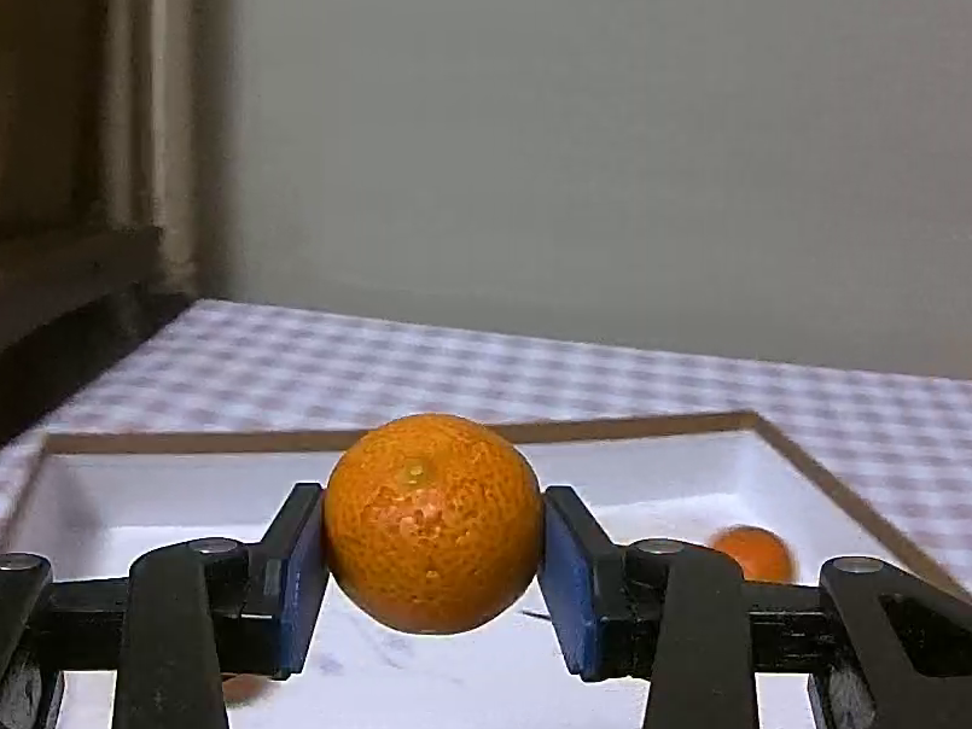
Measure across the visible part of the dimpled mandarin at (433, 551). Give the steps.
Actual span ≈ 3.5 cm
Endpoints: (433, 414), (433, 635)
Apparent span = 635 - 414 = 221 px
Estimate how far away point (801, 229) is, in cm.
61.2
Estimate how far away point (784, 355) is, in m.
0.638
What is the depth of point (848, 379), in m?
0.571
